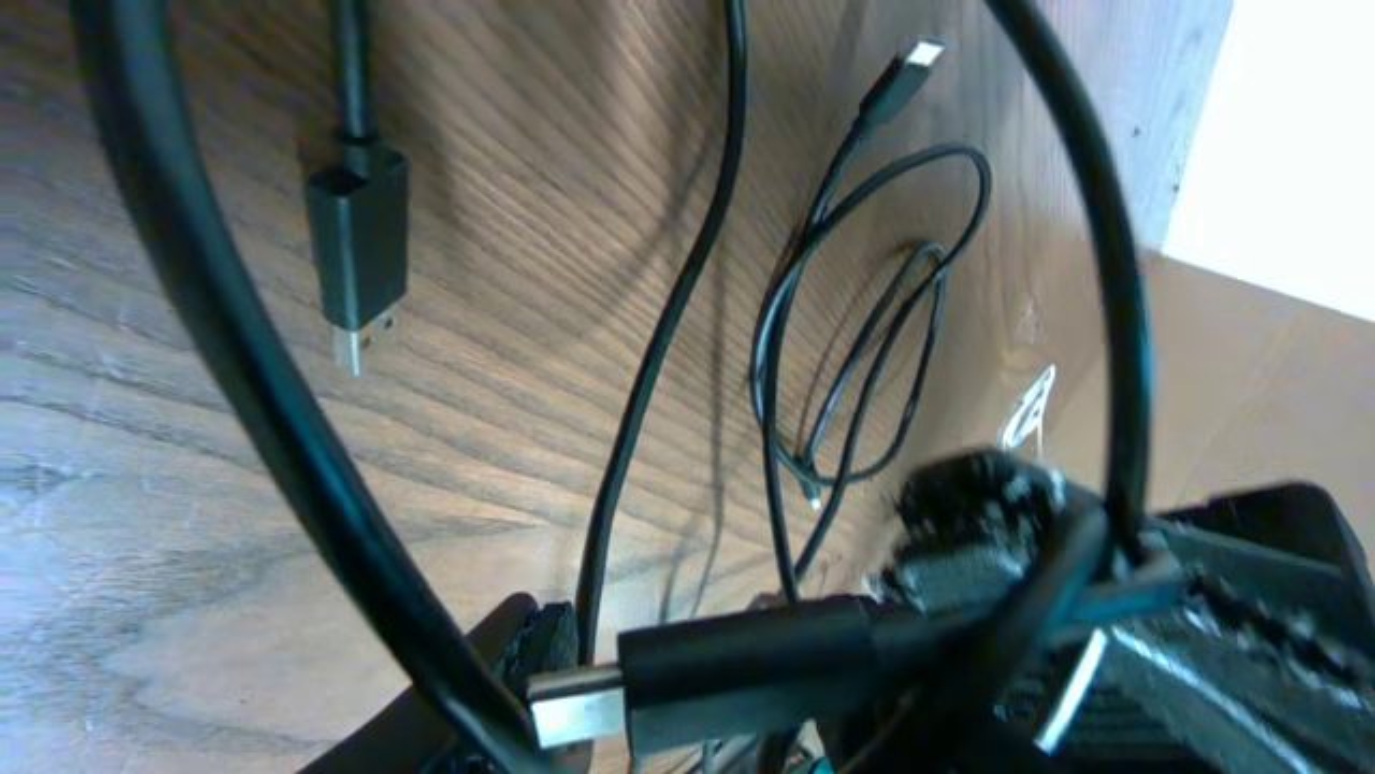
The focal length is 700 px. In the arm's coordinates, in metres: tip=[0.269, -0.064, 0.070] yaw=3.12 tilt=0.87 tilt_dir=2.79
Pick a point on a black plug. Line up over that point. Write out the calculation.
Black plug: at (742, 654)
Where the gripper would land: (372, 374)
Error right in the picture ≈ -0.003 m
Error up in the picture ≈ 0.015 m (as if seen from straight overhead; perspective puts the point's pixel below the landing spot)
Picture right, in the arm's axes = (cos(yaw), sin(yaw)) = (cos(3.12), sin(3.12)) = (-1.000, 0.022)
Picture up, in the arm's axes = (-sin(yaw), cos(yaw)) = (-0.022, -1.000)
Move = error right × picture right + error up × picture up = -0.003 × (-1.000, 0.022) + 0.015 × (-0.022, -1.000) = (0.003, -0.015) m
Goal = tip + move = (0.269, -0.064) + (0.003, -0.015) = (0.272, -0.079) m
Distance to move = √(0.003² + (-0.015)²) = 0.015 m
Already lined up (within 0.02 m)? 0.015 < 0.02, so yes
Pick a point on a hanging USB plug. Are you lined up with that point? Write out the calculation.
Hanging USB plug: at (359, 239)
Where the gripper would land: (372, 374)
Error right in the picture ≈ 0.003 m
Error up in the picture ≈ 0.031 m
Picture right, in the arm's axes = (cos(yaw), sin(yaw)) = (cos(3.12), sin(3.12)) = (-1.000, 0.022)
Picture up, in the arm's axes = (-sin(yaw), cos(yaw)) = (-0.022, -1.000)
Move = error right × picture right + error up × picture up = 0.003 × (-1.000, 0.022) + 0.031 × (-0.022, -1.000) = (-0.004, -0.031) m
Goal = tip + move = (0.269, -0.064) + (-0.004, -0.031) = (0.265, -0.095) m
Distance to move = √((-0.004)² + (-0.031)²) = 0.031 m
Lined up (within 0.02 m)? 0.031 ≥ 0.02, so no
